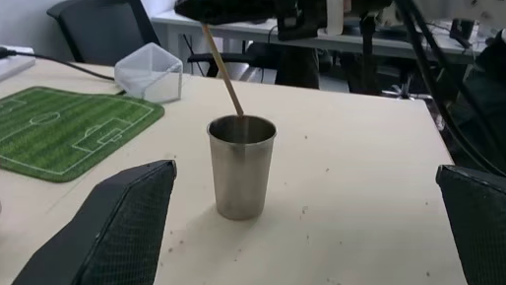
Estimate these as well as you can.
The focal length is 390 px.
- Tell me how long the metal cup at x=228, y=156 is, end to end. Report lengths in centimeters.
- 9.5 cm end to end.
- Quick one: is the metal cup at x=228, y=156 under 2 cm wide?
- No.
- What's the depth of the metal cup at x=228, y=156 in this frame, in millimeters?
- The metal cup at x=228, y=156 sits about 325 mm away.
